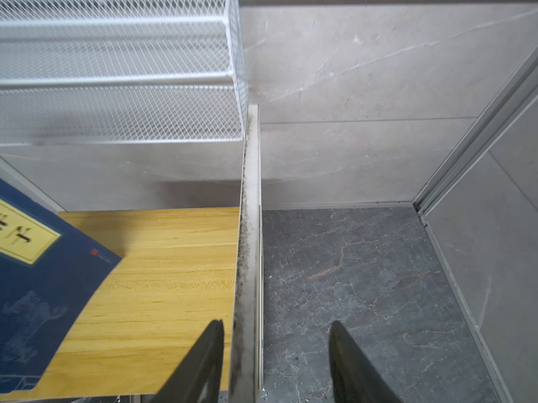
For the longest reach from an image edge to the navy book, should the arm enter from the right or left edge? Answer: Right
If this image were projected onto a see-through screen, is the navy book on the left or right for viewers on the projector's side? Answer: Left
